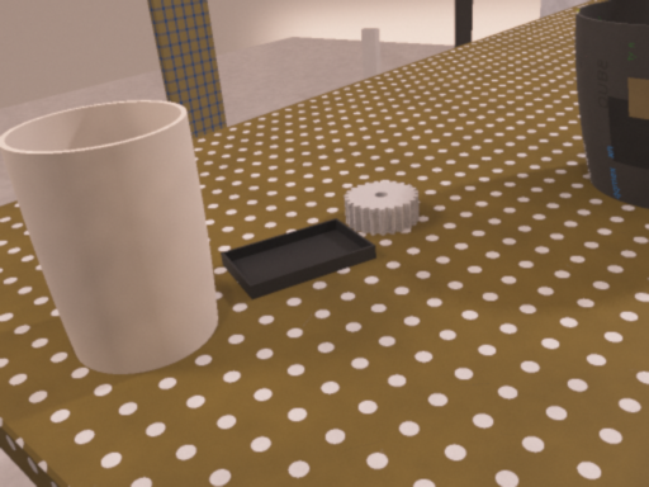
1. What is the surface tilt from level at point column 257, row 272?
0°
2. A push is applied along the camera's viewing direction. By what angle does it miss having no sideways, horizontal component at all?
63°
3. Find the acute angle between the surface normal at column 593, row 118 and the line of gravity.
79°
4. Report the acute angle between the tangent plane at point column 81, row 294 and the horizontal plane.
88°
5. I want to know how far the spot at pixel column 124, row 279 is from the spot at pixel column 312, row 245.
16.2 centimeters
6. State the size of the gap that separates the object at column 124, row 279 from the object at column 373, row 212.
12.3 centimeters
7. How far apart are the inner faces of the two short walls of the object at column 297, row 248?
8.5 centimeters
